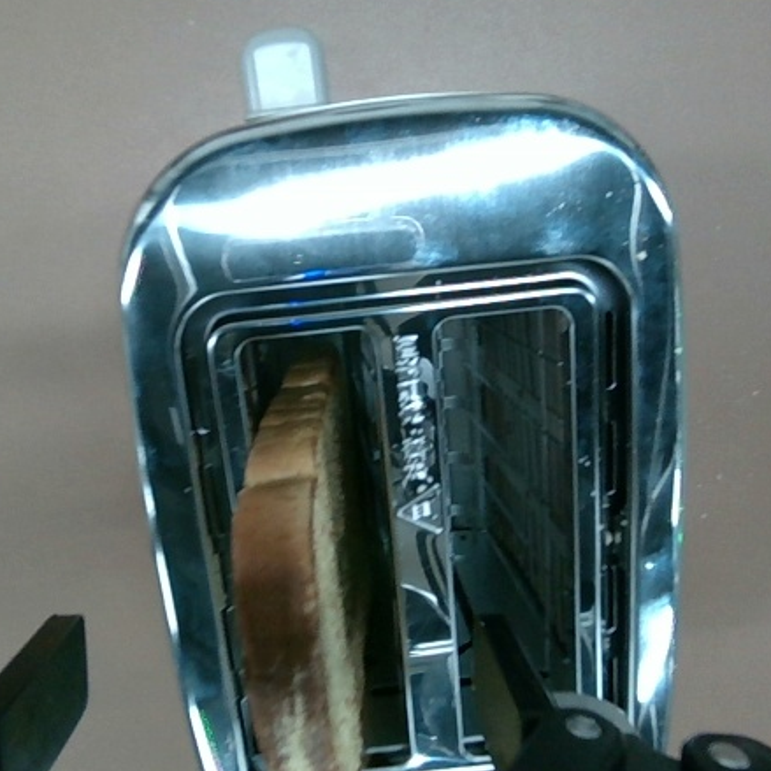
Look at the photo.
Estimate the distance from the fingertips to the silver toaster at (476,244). Around 107 mm, I'd say.
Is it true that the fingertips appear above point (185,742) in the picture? Yes.
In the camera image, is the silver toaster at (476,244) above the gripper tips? Yes.
